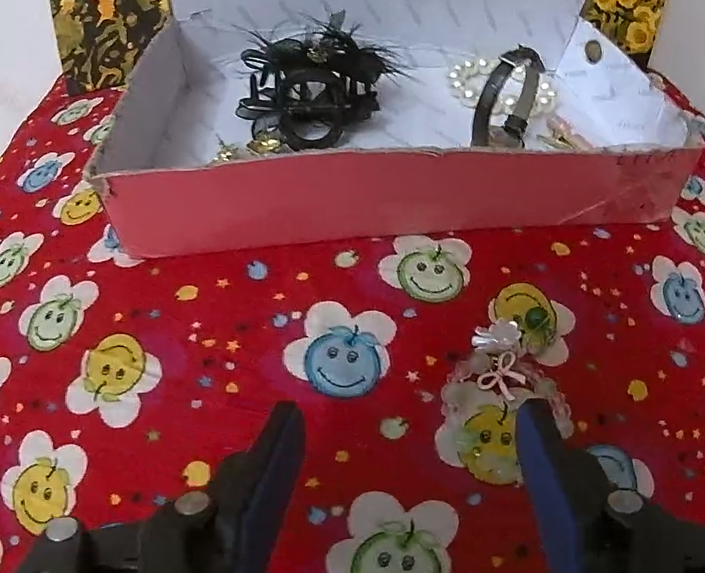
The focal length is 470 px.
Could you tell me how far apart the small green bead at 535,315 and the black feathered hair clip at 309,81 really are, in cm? 16 cm.
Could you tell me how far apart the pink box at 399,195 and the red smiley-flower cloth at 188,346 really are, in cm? 10 cm.
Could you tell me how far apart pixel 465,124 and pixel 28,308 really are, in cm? 25 cm.
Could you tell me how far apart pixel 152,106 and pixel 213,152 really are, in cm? 4 cm.
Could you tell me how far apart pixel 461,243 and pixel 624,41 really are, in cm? 29 cm.
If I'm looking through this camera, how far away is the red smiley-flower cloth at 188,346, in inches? 6 in.
